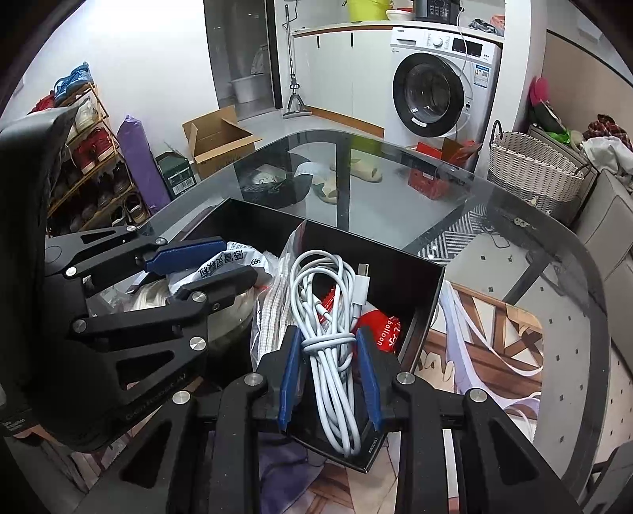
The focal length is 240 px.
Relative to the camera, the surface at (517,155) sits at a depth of 0.577 m.
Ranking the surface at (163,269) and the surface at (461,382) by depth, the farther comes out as the surface at (461,382).
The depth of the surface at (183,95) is 0.876 m.
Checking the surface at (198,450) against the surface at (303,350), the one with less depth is the surface at (198,450).
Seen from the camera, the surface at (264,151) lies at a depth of 0.425 m.
